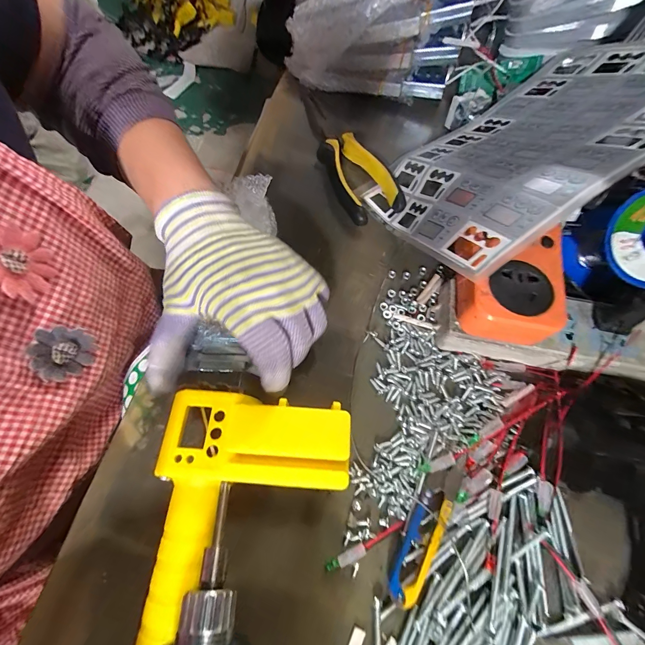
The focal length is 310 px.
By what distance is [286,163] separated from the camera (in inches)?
13.17

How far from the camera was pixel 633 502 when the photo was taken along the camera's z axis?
0.721 ft

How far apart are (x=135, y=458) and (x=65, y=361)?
0.083 m

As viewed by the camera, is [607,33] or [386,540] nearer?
[386,540]

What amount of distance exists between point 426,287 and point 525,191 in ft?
0.323

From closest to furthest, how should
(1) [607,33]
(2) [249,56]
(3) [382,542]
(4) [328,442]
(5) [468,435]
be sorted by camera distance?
(4) [328,442] < (3) [382,542] < (5) [468,435] < (1) [607,33] < (2) [249,56]

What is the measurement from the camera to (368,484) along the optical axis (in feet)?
0.727

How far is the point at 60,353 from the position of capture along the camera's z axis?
0.185m

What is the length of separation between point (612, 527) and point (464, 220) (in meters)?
0.238

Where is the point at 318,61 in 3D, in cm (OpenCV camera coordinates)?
(-0.5, -29.1, 35.1)

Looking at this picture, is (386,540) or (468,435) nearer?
(386,540)

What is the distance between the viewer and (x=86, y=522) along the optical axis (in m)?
0.207

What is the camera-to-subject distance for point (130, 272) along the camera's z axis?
242 millimetres

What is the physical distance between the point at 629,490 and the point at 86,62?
0.503 m

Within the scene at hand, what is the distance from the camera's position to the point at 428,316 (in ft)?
0.882

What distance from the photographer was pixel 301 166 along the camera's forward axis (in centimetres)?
33.1

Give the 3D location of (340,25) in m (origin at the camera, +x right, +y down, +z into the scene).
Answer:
(0.018, -0.293, 0.310)

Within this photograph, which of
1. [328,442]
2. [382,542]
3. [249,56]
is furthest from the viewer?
[249,56]

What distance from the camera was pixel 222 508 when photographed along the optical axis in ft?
0.562

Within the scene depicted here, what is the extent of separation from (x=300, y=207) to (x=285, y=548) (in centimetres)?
28.4

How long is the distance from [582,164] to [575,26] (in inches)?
9.68

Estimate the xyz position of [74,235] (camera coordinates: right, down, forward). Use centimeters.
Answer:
(-15.7, -5.5, 19.9)

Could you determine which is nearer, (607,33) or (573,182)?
(573,182)
